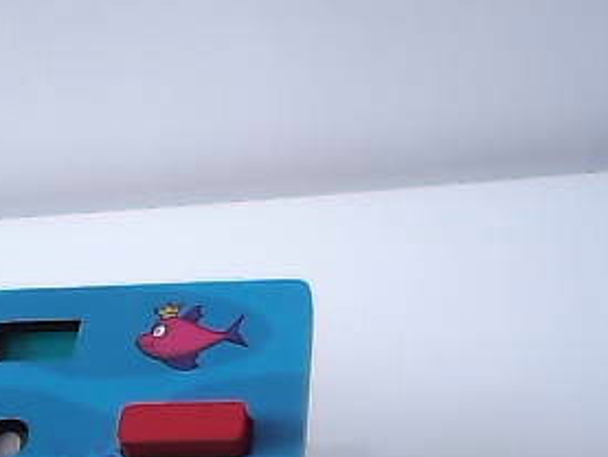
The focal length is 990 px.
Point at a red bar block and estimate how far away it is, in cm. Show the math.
Pixel: (183, 431)
Edges: (117, 429), (251, 429)
Apparent size = 251 - 117 = 134 px
Physical size ≈ 3.3 cm
Distance = focal length · physical size / apparent size = 990 · 3.3 / 134 = 24.4 cm
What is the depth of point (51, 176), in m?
0.594
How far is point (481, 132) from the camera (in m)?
0.553
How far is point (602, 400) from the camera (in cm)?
34.6
